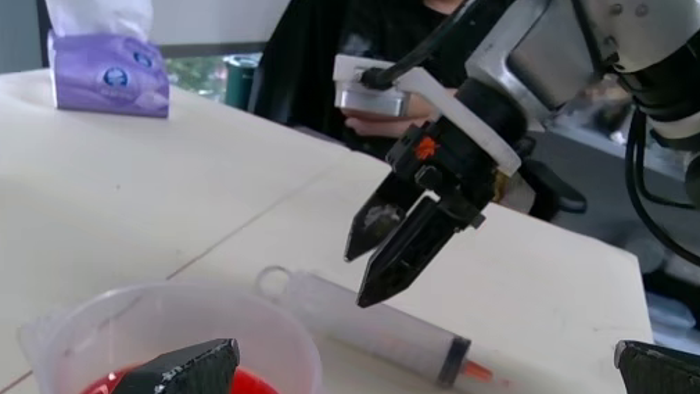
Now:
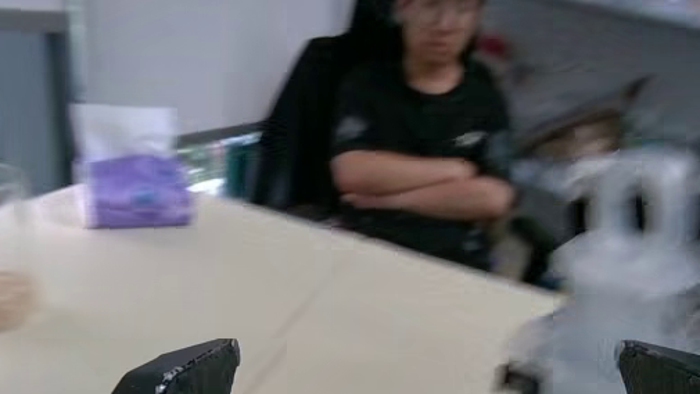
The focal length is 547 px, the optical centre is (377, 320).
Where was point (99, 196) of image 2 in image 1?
[65, 72]
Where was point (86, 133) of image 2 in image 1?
[55, 2]
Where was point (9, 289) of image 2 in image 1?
out of view
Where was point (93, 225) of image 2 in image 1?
[60, 105]
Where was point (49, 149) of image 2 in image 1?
[32, 39]
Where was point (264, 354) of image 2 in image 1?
[221, 241]
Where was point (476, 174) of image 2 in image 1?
hidden
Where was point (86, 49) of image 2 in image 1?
out of view
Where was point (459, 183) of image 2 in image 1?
hidden
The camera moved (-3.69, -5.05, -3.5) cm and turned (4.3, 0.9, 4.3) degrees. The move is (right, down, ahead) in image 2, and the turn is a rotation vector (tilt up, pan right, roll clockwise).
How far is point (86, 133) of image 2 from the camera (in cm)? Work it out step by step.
Same point in image 1: (55, 2)
Lens distortion: too large to triangulate
Estimated depth ≈ 59.8 cm
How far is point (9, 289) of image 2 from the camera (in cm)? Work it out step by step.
Same point in image 1: out of view, so can't triangulate
Estimated depth ≈ 42.7 cm
